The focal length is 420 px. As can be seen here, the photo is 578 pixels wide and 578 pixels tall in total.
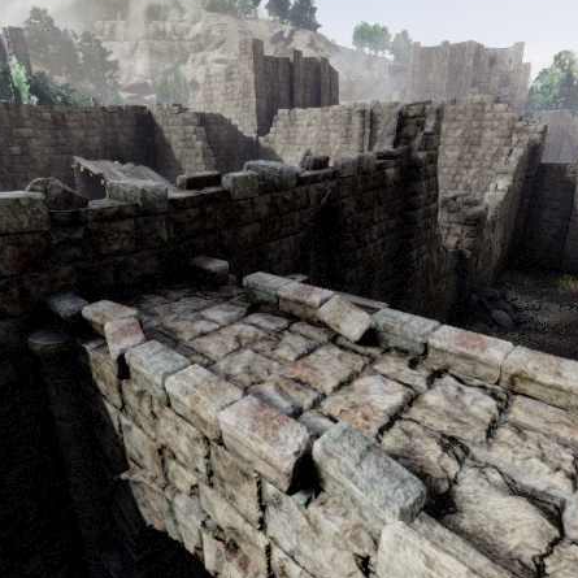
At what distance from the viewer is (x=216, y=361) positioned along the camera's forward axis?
3.52 meters

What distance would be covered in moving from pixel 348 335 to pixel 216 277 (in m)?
2.16

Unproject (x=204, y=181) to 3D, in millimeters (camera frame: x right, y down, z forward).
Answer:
(-1247, -1586, 6088)

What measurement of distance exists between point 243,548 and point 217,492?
399 millimetres

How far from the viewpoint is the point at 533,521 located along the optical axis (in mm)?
2072

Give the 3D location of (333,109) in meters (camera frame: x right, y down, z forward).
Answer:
(2.96, -12.14, 28.28)

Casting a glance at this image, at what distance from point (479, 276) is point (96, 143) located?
21.7 metres

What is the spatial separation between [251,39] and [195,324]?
32536mm

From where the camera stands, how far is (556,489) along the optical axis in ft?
7.41

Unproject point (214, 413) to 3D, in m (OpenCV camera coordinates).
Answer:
(-0.45, 0.75, 2.48)

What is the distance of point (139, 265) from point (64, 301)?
42.8 inches

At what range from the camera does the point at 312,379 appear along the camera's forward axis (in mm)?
3254

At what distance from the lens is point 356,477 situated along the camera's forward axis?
6.67ft

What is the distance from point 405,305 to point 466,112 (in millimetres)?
16878

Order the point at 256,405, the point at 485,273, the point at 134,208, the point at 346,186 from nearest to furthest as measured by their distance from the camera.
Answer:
the point at 256,405 < the point at 134,208 < the point at 346,186 < the point at 485,273

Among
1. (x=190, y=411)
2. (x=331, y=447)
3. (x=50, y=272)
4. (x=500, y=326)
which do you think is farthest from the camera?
(x=500, y=326)

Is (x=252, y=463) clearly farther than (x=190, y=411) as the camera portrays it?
No

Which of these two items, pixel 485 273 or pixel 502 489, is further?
pixel 485 273

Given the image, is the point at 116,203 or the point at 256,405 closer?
the point at 256,405

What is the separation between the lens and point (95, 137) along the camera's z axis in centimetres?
2351

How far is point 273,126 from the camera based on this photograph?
1249 inches

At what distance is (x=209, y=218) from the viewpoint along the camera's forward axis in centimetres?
573

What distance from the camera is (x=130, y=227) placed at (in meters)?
4.82
